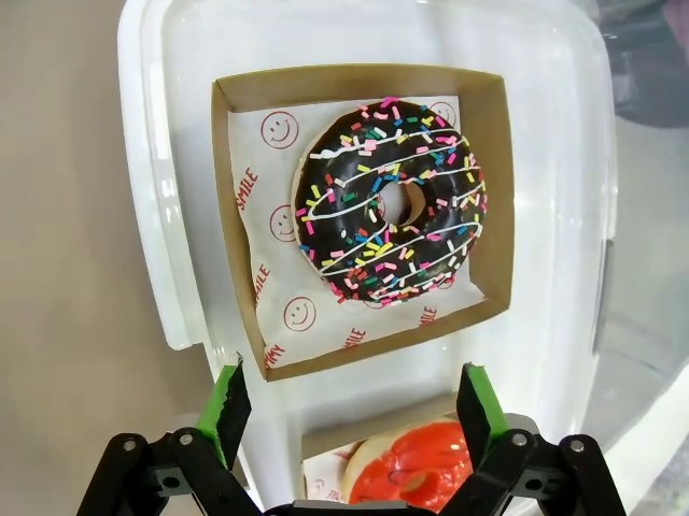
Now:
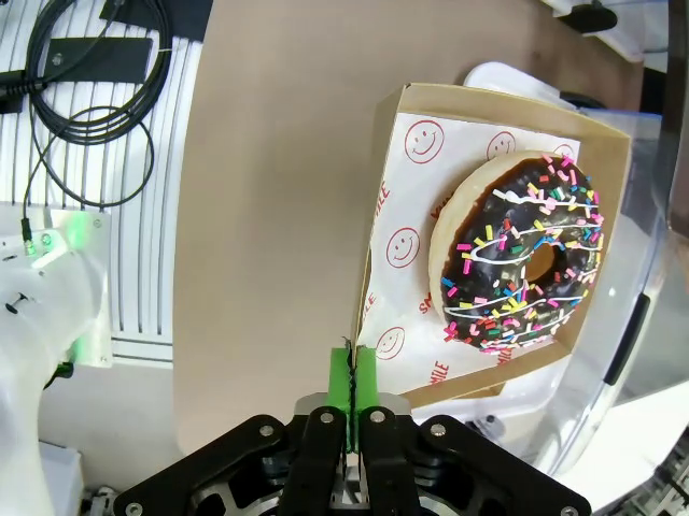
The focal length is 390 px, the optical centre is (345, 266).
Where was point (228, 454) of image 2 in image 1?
on the gripper
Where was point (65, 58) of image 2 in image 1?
out of view
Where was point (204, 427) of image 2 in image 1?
out of view
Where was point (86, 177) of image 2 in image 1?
out of view
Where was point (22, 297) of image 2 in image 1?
out of view
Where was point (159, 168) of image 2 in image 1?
out of view
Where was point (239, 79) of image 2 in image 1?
out of view
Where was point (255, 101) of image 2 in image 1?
out of view
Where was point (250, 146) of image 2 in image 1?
out of view
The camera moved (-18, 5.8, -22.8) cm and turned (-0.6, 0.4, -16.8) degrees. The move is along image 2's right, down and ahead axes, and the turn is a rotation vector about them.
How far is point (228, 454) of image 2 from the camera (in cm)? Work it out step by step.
In image 1: it moves with the camera, so can't triangulate
Estimated depth ≈ 8.7 cm
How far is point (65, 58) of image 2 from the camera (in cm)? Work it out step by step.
In image 1: out of view, so can't triangulate
Estimated depth ≈ 35.0 cm
